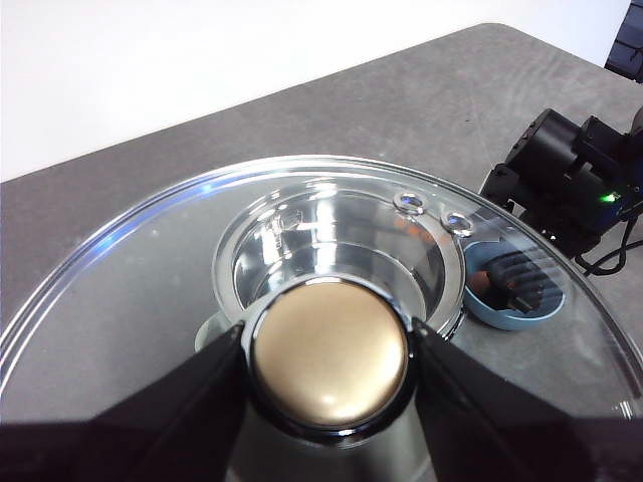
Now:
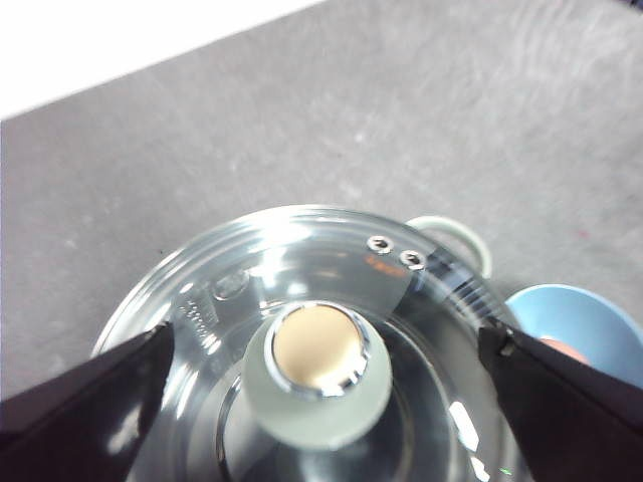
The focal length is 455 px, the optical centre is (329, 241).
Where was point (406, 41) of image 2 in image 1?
[422, 92]
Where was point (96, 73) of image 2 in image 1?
[199, 110]
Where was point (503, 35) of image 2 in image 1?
[498, 88]
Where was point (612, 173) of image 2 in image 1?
hidden
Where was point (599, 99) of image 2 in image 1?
hidden
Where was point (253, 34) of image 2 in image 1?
[309, 86]
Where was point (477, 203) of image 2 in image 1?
hidden
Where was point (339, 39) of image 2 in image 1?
[372, 90]
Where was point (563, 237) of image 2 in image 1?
hidden
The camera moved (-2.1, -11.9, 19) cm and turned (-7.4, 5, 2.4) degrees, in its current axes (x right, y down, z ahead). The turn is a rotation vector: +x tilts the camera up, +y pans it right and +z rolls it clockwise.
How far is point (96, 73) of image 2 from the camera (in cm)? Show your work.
In image 1: (199, 110)
Lens distortion: small
Corrected for the turn = (199, 110) rotated by (7.4, -5, -2.4) degrees = (140, 45)
Disparity in x = 140 − 96 = 44 px
Pixels from centre = 140 − 329 = -189 px
Depth = (focal length × move right − pixels from centre × move ahead) / disparity = (455 × (-2.1) − (-189) × 19) / 44 = (-955.5 − (-3591)) / 44 = 2635.5 / 44 = 59.9 cm
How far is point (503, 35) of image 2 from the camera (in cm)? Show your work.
In image 1: (498, 88)
Lens distortion: small
Corrected for the turn = (498, 88) rotated by (7.4, -5, -2.4) degrees = (454, 18)
Disparity in x = 454 − 503 = -49 px
Pixels from centre = 454 − 329 = 125 px
Depth = (focal length × move right − pixels from centre × move ahead) / disparity = (455 × (-2.1) − 125 × 19) / (-49) = (-955.5 − 2375) / (-49) = -3330.5 / (-49) = 68.0 cm
